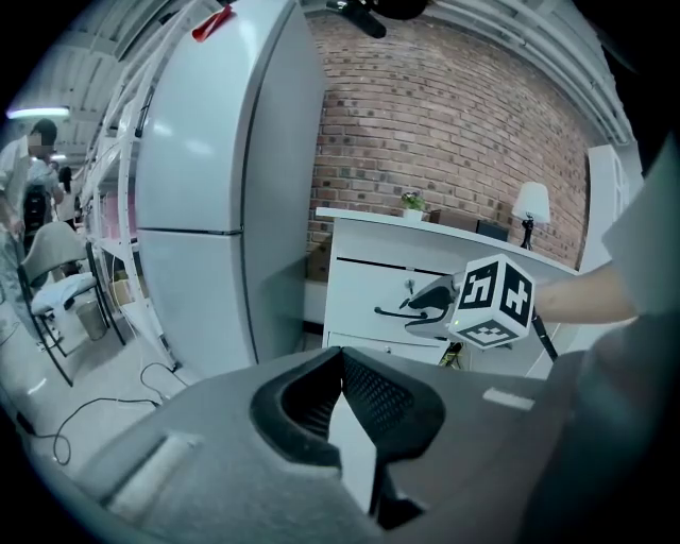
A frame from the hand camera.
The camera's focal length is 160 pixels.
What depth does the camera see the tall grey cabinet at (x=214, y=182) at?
roughly 9.8 inches
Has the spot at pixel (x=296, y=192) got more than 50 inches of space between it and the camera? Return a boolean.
false
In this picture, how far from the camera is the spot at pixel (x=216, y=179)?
roughly 9.7 inches
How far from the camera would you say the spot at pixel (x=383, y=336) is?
roughly 14.5 inches
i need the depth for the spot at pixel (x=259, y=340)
roughly 18.0 inches
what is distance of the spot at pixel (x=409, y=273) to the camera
roughly 12.4 inches
